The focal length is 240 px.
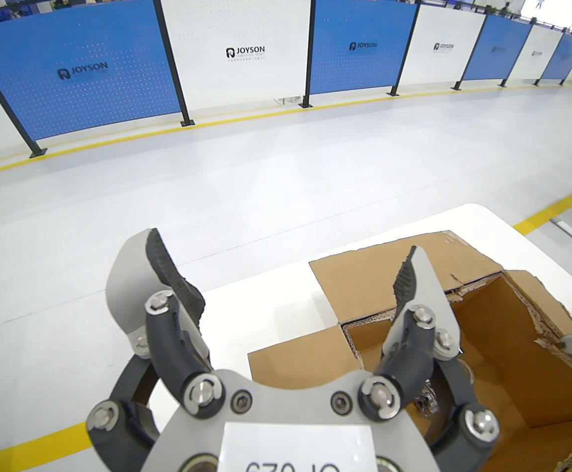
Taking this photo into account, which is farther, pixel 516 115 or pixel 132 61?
pixel 516 115

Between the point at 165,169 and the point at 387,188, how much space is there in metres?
1.799

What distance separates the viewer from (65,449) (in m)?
0.767

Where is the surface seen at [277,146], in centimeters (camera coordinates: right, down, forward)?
(-8.1, -83.9, 222.4)

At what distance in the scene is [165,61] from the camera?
6.723 feet

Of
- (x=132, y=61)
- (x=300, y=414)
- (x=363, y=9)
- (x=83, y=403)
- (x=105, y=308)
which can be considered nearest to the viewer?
(x=300, y=414)

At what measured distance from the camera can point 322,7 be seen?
2.246m

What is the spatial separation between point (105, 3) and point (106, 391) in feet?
8.377

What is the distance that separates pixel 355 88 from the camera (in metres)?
3.012

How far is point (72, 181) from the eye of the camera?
1811mm

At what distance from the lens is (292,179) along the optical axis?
1.885 meters

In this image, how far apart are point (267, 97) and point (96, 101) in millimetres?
1658

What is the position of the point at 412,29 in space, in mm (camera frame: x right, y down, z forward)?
(1532, -2513, 2709)

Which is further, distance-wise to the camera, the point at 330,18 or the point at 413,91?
the point at 413,91

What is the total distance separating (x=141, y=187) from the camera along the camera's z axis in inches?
69.96

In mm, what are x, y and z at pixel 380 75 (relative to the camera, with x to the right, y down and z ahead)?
(1227, -2093, 2995)

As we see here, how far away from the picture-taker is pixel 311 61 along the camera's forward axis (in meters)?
2.579

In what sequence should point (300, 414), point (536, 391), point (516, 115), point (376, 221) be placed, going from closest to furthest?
point (300, 414) → point (536, 391) → point (376, 221) → point (516, 115)

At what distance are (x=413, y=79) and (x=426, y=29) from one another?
23.05 inches

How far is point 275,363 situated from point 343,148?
2250 mm

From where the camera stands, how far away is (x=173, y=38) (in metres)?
1.966

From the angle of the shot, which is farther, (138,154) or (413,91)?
(413,91)

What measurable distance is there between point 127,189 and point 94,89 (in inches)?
41.20
